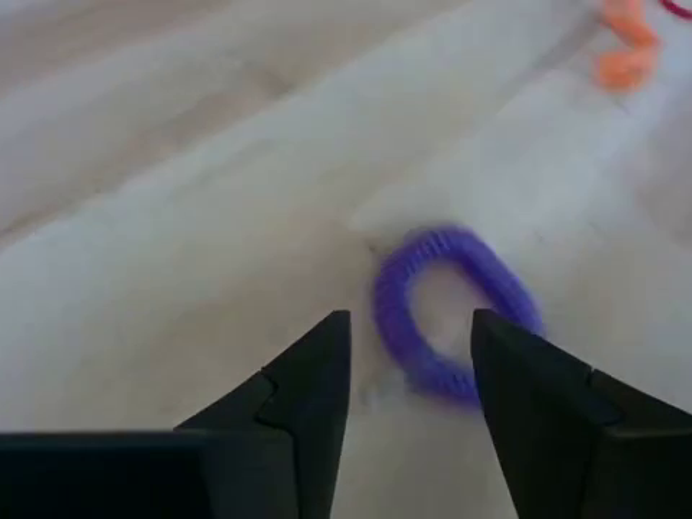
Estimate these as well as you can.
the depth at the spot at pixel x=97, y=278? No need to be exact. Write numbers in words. One hundred twenty-seven millimetres
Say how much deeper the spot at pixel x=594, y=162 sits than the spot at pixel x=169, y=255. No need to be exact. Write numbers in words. Forty millimetres
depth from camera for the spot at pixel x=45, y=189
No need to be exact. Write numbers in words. One hundred thirty-five millimetres
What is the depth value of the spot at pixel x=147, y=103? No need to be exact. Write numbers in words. One hundred fifty-two millimetres
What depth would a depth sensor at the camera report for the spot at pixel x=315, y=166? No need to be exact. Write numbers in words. One hundred fifty-one millimetres
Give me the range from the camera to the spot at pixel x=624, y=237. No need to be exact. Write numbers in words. One hundred fifty-nine millimetres
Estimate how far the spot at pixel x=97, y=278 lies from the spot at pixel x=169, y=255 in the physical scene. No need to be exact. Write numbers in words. Eighteen millimetres
